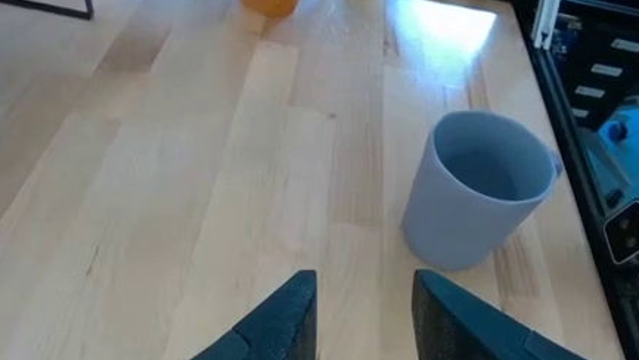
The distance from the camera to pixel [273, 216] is 15.2 inches.
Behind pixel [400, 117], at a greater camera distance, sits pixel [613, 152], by 60.1 inches.
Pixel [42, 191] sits 14.3 inches from the camera.
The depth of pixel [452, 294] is 3.5 inches.
